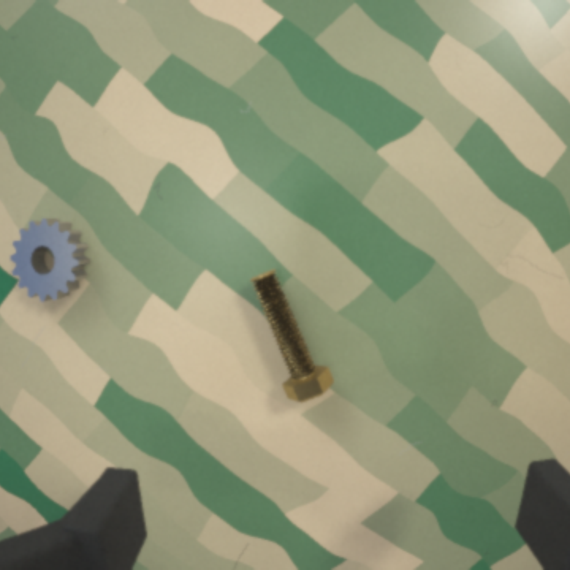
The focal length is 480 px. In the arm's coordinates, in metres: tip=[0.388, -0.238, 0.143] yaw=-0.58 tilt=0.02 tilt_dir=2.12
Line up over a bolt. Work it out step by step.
Bolt: pixel (292, 342)
Going straight down, the gripper lands at: (329, 433)
Error right in the picture: about -0.011 m
Error up in the picture: about 0.032 m
Picture right, in the arm's axes = (cos(yaw), sin(yaw)) = (cos(-0.58), sin(-0.58)) = (0.836, -0.548)
Picture up, in the arm's axes = (-sin(yaw), cos(yaw)) = (0.548, 0.836)
Move = error right * picture right + error up * picture up = -0.011 * (0.836, -0.548) + 0.032 * (0.548, 0.836) = (0.008, 0.033) m
New position = tip + move = (0.388, -0.238) + (0.008, 0.033) = (0.396, -0.205) m
Distance to move = sqrt(0.008^2 + 0.033^2) = 0.034 m
Lined up before moving (within 0.02 m)? 0.034 >= 0.02, so no
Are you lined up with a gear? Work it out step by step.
Gear: pixel (37, 265)
Going straight down, the gripper lands at: (329, 433)
Error right in the picture: about -0.091 m
Error up in the picture: about 0.054 m
Picture right, in the arm's axes = (cos(yaw), sin(yaw)) = (cos(-0.58), sin(-0.58)) = (0.836, -0.548)
Picture up, in the arm's axes = (-sin(yaw), cos(yaw)) = (0.548, 0.836)
Move = error right * picture right + error up * picture up = -0.091 * (0.836, -0.548) + 0.054 * (0.548, 0.836) = (-0.046, 0.095) m
New position = tip + move = (0.388, -0.238) + (-0.046, 0.095) = (0.342, -0.143) m
Distance to move = sqrt((-0.046)^2 + 0.095^2) = 0.106 m
Lined up (within 0.02 m)? 0.106 >= 0.02, so no
